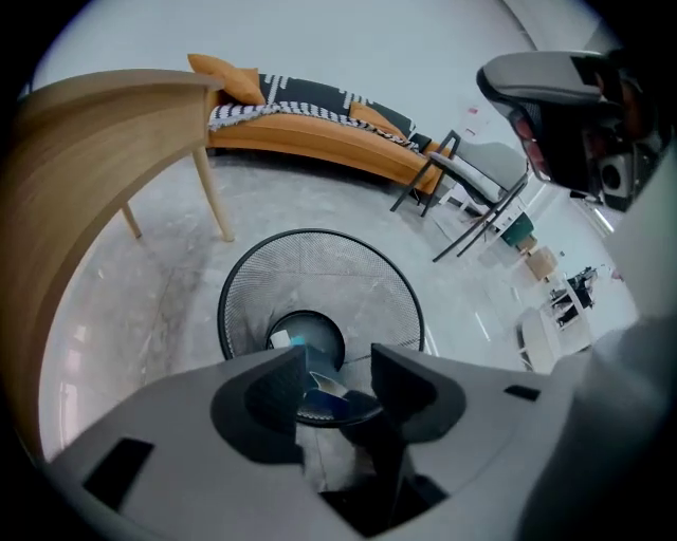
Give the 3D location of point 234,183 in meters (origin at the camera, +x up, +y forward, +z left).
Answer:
(0.447, 0.692, 0.554)

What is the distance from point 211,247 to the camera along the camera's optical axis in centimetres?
43.7

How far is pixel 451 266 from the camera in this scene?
2.644 feet

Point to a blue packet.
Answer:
(323,390)

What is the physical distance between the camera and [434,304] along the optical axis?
580mm

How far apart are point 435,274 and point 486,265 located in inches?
31.30

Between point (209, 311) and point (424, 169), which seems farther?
point (424, 169)

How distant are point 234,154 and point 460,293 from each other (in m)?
1.747

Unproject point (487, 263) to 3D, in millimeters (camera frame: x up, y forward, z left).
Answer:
(36, 1071, -1254)

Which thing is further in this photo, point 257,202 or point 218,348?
point 257,202

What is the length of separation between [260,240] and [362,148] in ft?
2.543

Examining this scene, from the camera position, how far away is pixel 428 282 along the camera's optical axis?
65.4 centimetres

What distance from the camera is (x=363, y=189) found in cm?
108.0

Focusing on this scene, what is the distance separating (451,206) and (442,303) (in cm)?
191.8

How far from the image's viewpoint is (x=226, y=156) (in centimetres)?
88.4

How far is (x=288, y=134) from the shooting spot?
67.5cm

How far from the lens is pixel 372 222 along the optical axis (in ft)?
2.682

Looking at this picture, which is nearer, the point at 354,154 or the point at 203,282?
the point at 203,282
